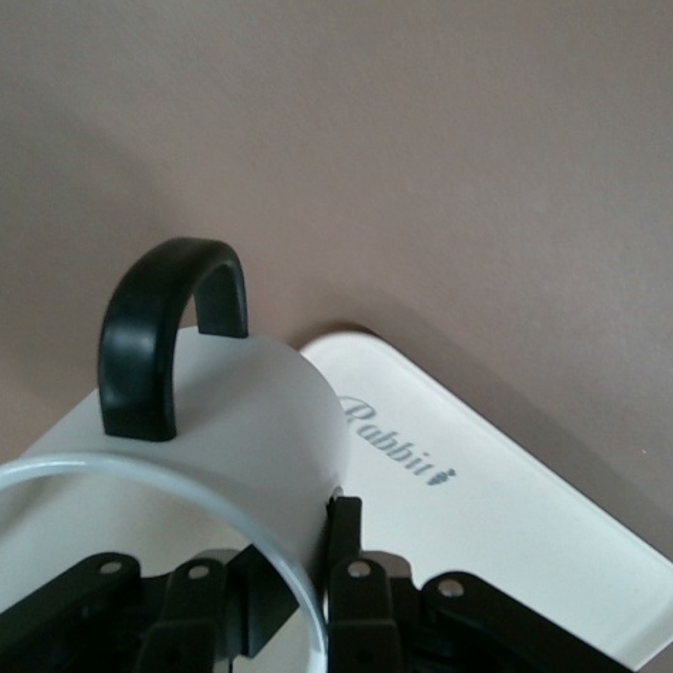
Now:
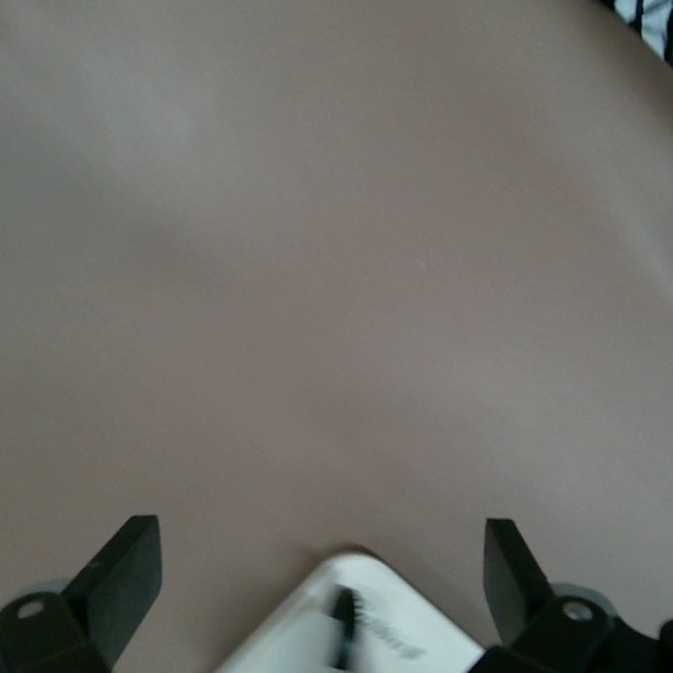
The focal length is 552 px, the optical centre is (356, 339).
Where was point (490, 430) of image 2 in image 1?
[554, 114]
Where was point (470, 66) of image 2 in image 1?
out of view
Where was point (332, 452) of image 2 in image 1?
[289, 166]
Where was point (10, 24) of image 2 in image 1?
out of view
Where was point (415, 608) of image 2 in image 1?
[439, 412]
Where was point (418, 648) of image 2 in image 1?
[446, 468]
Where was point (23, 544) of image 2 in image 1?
out of view
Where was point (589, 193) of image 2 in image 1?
out of view
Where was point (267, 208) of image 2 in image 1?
out of view
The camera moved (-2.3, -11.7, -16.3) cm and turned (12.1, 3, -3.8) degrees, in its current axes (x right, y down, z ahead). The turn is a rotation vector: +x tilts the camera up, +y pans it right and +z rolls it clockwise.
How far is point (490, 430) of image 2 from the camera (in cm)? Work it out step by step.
In image 1: (554, 114)
Lens distortion: small
With the camera's turn undone = (554, 114) rotated by (-12.1, -3, 3.8) degrees = (521, 255)
Parallax in y = 255 - 430 = -175 px
Pixels from centre = 255 - 339 = -84 px
Depth = (focal length × move down - pixels from centre × move ahead) / parallax = (552 × (-11.7) - (-84) × (-16.3)) / (-175) = (-6458.4 - 1369.2) / (-175) = -7827.6 / (-175) = 44.7 cm
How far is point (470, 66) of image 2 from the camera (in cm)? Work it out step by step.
In image 1: out of view, so can't triangulate
Depth by eye ≈ 40.8 cm
